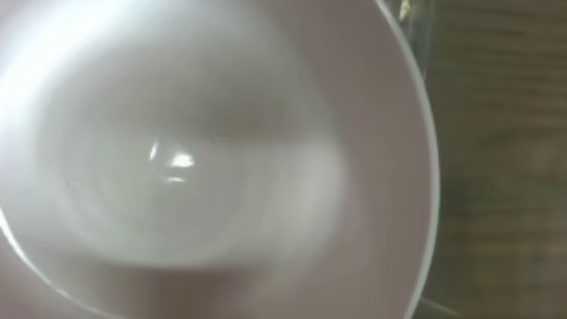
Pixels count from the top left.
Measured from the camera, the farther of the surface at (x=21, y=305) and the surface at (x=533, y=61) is the surface at (x=533, y=61).
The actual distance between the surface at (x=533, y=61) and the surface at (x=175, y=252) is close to 12 cm.
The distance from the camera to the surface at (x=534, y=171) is 18 cm.
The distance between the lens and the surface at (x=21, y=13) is 15 cm.
